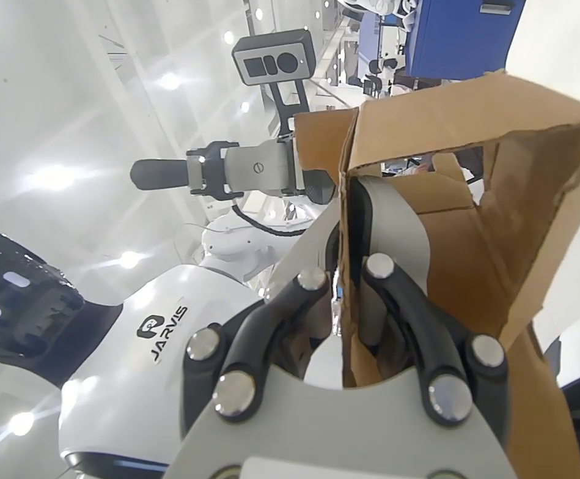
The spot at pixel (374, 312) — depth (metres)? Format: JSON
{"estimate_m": 0.088}

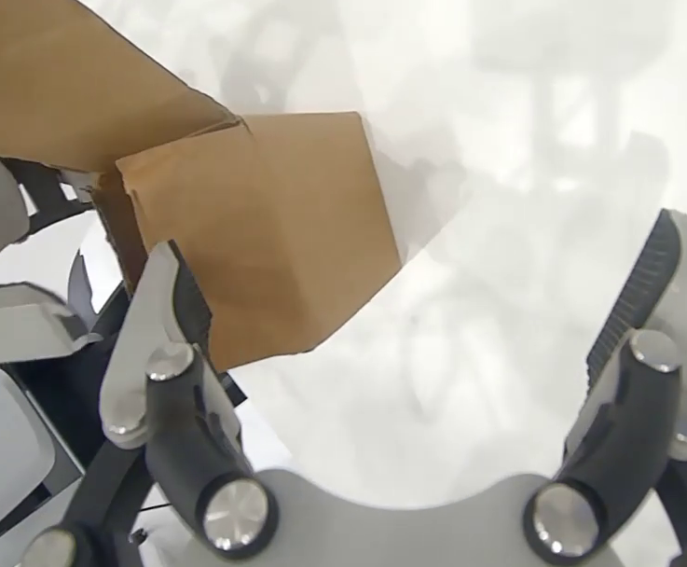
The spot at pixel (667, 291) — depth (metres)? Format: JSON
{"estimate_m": 0.073}

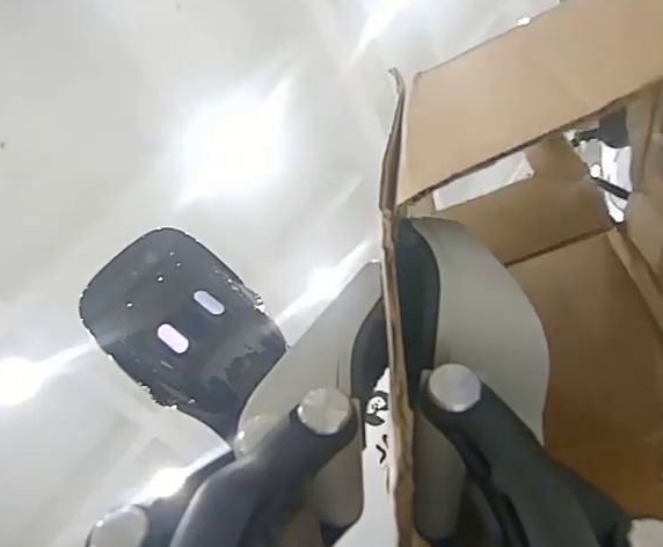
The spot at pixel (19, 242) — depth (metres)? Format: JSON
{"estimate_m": 3.125}

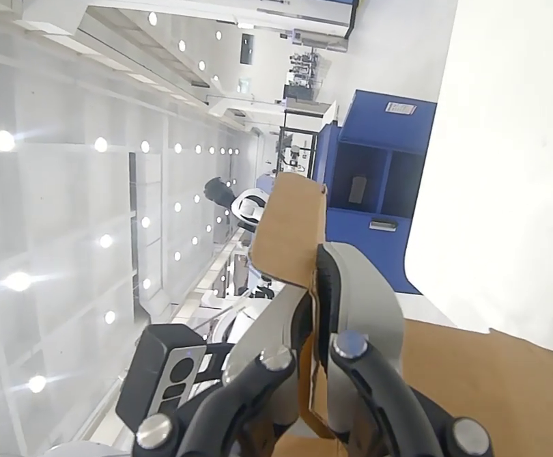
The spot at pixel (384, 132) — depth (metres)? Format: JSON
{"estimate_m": 1.100}

